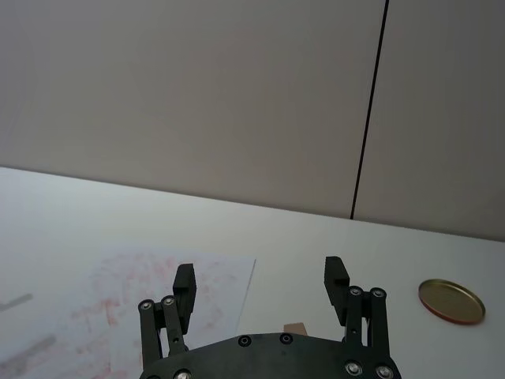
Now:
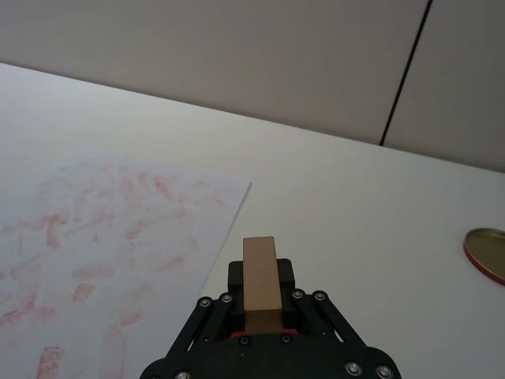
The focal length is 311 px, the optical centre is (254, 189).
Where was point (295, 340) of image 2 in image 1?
on the gripper
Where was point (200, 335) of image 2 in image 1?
on the gripper
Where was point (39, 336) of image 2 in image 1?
out of view
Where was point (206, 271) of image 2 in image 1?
[232, 332]
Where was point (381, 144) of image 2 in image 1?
[351, 217]
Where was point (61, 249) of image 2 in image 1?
[120, 326]
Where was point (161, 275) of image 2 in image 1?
[199, 339]
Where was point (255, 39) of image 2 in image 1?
[245, 146]
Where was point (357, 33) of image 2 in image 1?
[322, 139]
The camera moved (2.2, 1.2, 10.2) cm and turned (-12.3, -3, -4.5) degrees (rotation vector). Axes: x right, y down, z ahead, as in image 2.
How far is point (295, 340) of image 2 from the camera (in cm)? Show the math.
Match in image 1: it moves with the camera, so can't triangulate
Depth ≈ 10.8 cm
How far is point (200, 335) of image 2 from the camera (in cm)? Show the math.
Match in image 1: it moves with the camera, so can't triangulate
Depth ≈ 12.3 cm
